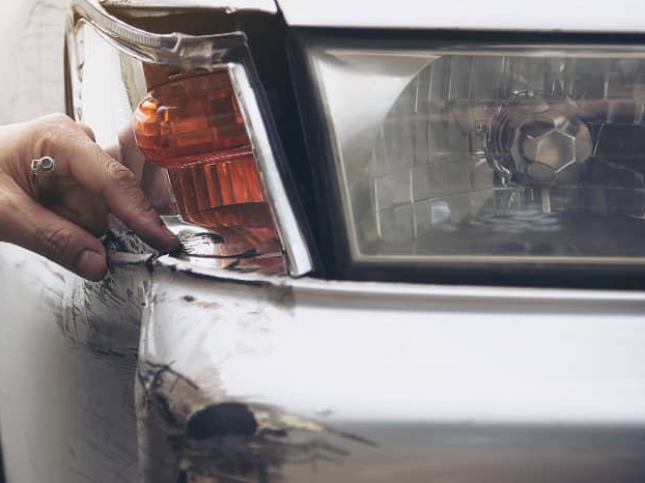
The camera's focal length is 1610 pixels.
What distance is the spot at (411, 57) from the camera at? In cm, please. 83.6 cm
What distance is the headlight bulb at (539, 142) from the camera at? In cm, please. 83.2 cm
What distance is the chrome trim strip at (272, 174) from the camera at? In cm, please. 81.6 cm
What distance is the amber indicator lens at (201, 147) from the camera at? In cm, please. 83.8 cm
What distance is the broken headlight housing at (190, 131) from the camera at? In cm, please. 83.8 cm
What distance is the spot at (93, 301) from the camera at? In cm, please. 86.6 cm
